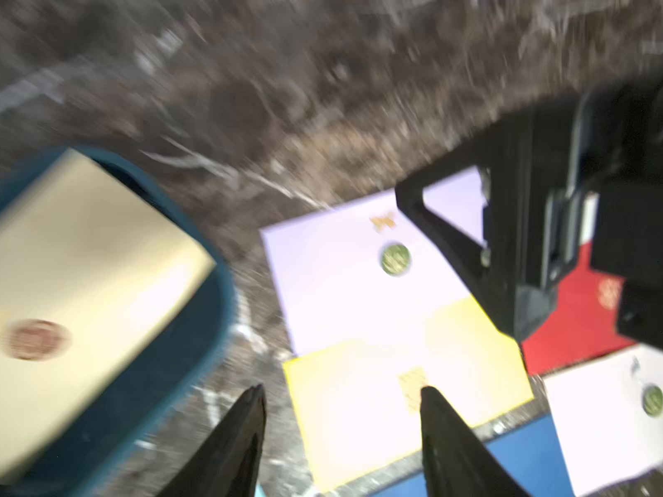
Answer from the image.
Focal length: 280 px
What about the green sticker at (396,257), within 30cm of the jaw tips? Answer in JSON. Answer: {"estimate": true}
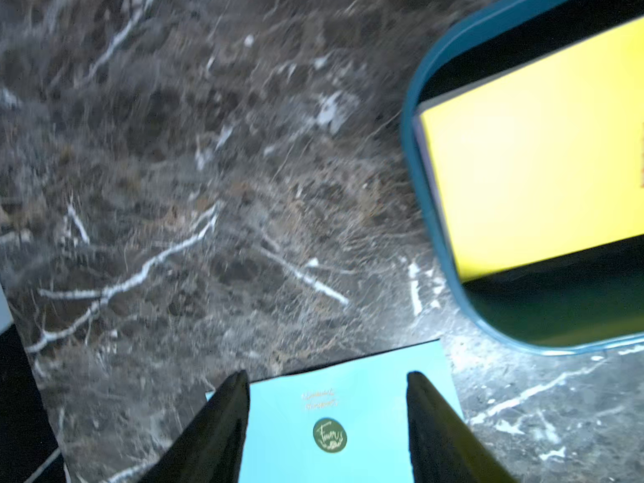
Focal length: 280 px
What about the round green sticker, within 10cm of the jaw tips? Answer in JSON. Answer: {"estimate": false}
